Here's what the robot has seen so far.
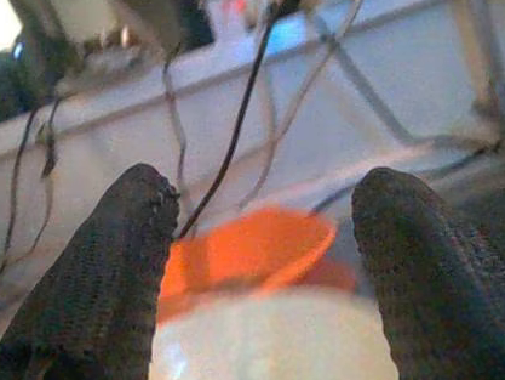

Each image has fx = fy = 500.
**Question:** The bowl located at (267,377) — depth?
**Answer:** 244 mm

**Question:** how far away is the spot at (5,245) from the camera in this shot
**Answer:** 614 mm

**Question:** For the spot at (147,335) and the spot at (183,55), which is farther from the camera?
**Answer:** The spot at (183,55)

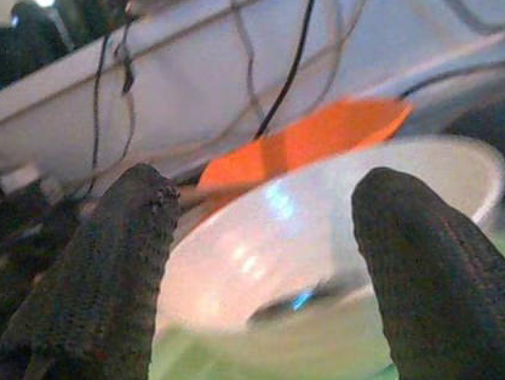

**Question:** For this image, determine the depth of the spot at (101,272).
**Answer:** 68 mm

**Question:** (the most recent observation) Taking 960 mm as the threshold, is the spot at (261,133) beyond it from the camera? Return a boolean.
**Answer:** False

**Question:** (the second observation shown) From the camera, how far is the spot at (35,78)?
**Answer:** 636 mm

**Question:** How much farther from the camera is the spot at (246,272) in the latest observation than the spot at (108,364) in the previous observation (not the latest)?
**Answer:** 197 mm

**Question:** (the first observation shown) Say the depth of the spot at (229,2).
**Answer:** 604 mm

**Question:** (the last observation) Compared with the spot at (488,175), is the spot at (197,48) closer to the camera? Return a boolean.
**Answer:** False

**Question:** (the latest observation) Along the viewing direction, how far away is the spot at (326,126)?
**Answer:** 486 mm

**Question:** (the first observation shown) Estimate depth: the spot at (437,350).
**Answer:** 70 mm

